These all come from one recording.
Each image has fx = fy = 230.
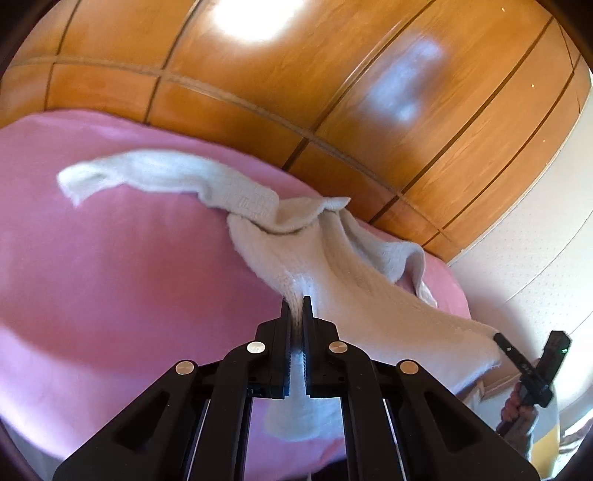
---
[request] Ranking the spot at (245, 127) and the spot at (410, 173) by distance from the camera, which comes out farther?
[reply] The spot at (410, 173)
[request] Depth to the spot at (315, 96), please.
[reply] 41.8 centimeters
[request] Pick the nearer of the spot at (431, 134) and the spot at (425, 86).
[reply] The spot at (425, 86)
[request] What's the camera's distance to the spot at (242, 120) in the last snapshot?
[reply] 44.1 centimeters
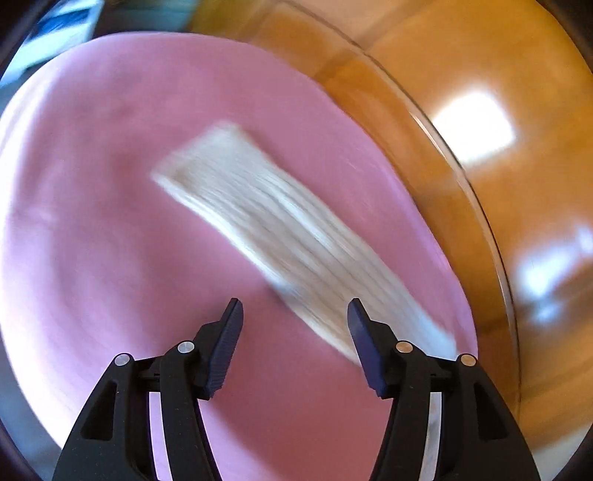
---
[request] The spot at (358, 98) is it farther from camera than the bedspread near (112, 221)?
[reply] Yep
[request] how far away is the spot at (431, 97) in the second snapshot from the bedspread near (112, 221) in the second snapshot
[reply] 53.8 centimeters
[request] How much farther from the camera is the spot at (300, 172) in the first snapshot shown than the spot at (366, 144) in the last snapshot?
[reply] 17.8 centimeters
